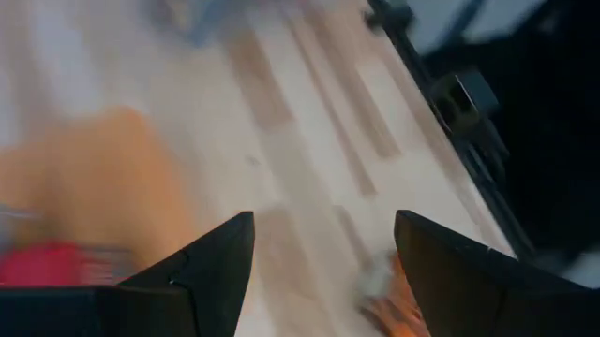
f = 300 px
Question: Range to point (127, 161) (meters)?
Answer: 0.290

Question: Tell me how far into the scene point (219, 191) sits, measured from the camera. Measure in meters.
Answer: 0.288

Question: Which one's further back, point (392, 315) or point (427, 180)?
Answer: point (427, 180)

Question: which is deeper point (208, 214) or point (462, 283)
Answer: point (208, 214)

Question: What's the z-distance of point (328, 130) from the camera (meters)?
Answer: 0.313

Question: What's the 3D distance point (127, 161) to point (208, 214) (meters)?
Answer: 0.095

